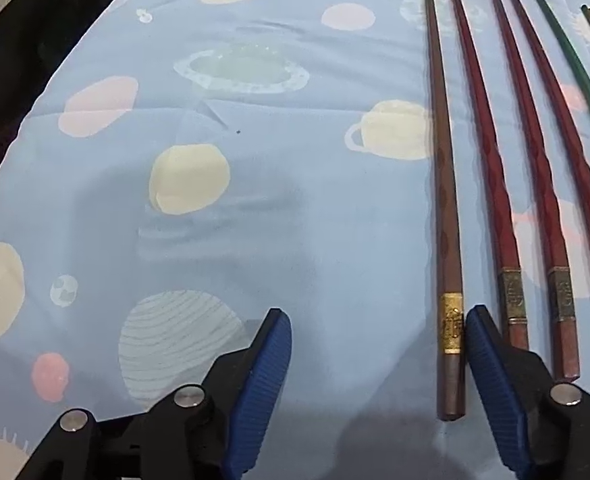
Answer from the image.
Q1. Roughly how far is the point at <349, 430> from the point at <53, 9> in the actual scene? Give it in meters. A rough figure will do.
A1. 0.66 meters

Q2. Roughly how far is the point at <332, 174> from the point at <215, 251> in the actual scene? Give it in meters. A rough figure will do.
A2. 0.05 meters

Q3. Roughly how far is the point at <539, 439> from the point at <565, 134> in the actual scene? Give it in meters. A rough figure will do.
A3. 0.14 meters

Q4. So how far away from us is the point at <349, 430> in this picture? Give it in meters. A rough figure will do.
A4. 0.11 meters

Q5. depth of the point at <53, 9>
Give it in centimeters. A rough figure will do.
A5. 47 centimeters

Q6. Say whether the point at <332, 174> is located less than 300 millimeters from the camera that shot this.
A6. Yes

